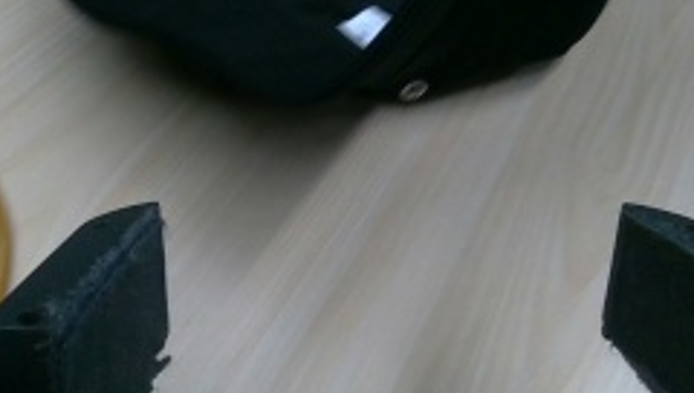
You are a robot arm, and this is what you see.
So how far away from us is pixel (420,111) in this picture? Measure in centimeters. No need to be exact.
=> 25 cm
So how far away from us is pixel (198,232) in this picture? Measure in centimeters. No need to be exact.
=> 21 cm
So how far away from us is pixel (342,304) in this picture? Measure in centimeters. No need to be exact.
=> 20 cm
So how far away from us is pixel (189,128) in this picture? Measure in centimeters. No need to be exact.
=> 24 cm
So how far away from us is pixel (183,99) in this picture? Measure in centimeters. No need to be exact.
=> 25 cm
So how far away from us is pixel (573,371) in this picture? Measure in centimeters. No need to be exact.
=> 19 cm
